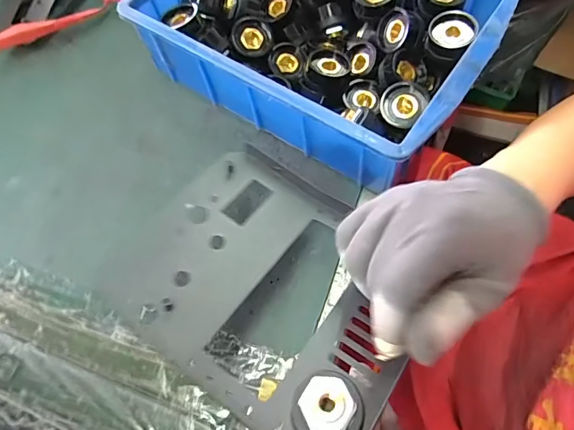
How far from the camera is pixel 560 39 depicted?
90.5 centimetres

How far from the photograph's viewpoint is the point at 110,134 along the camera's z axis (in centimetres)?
42.5

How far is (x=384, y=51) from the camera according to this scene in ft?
1.263

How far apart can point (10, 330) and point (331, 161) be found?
0.926 feet

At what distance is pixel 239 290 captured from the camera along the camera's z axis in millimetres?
304

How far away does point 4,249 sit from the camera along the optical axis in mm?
384

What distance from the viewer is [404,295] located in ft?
0.669

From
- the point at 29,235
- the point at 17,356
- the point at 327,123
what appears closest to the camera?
the point at 327,123

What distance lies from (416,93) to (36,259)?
13.34 inches

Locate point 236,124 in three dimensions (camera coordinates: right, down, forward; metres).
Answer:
(-0.047, -0.086, 0.414)

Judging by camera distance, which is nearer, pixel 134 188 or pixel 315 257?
pixel 315 257

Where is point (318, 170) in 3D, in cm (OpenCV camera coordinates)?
(2.8, -4.0, 38.8)

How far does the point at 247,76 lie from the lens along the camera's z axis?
33.5 centimetres

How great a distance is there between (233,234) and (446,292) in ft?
0.507

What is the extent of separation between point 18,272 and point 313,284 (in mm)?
240

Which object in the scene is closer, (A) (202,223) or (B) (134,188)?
(A) (202,223)

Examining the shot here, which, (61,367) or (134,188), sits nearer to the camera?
(61,367)

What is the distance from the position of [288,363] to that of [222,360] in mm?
47

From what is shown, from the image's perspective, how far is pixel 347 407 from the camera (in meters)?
0.242

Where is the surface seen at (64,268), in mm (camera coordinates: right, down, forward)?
(-180, 42, 373)

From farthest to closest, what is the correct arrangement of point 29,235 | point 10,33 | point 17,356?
1. point 10,33
2. point 29,235
3. point 17,356

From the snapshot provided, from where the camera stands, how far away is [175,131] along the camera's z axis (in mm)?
420

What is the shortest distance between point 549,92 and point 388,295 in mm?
1172
